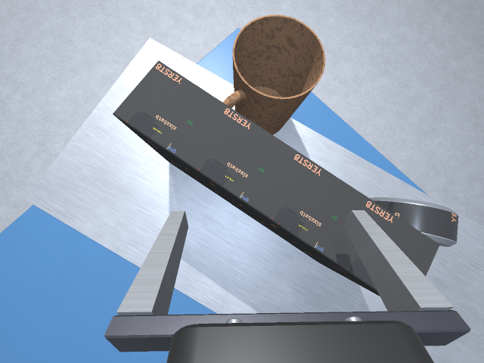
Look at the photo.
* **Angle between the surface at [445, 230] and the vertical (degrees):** 83
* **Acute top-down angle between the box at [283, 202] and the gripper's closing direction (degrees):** 34
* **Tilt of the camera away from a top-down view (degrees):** 10
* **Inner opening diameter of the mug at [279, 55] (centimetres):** 8.1
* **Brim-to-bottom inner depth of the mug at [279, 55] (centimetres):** 9.7
